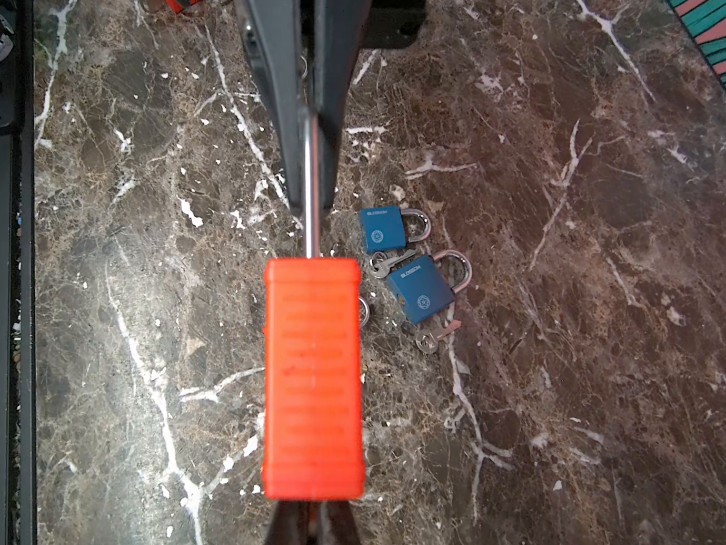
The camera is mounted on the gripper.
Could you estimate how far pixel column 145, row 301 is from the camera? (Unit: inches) 10.9 inches
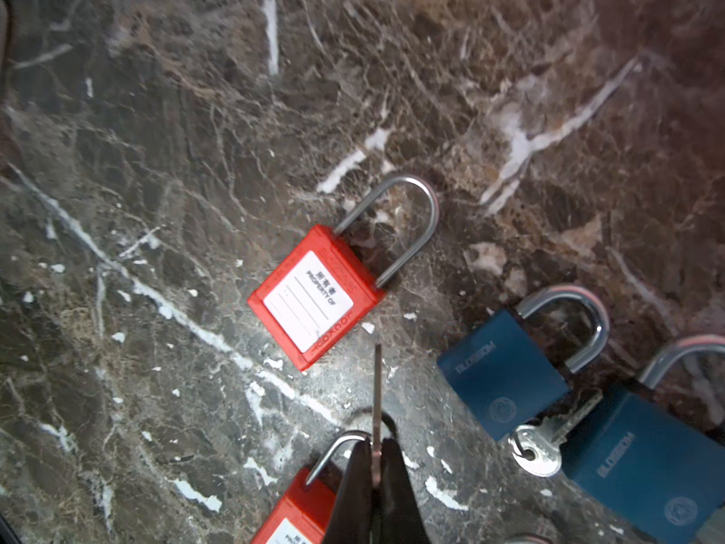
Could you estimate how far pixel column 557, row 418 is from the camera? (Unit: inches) 4.7 inches
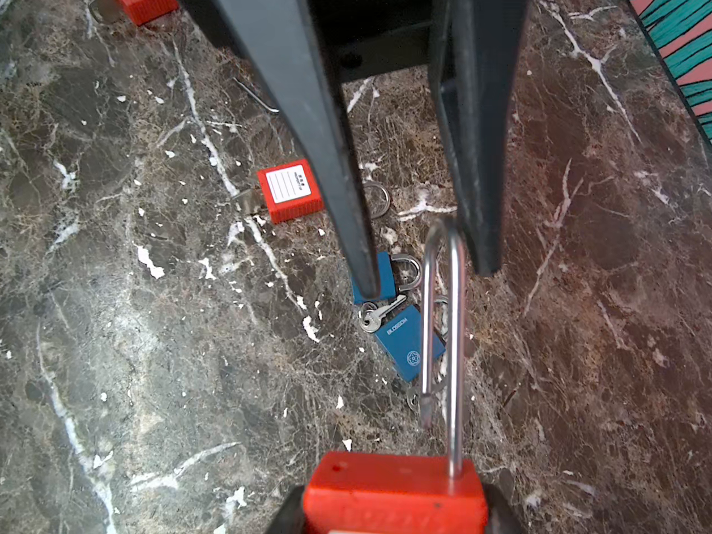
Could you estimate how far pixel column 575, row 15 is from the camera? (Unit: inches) 17.6 inches
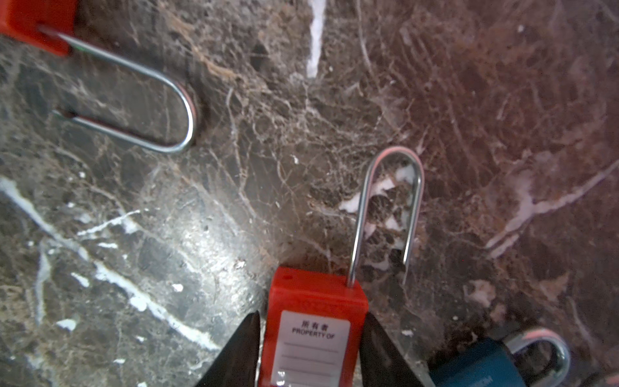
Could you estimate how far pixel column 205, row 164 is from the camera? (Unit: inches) 3.8 inches
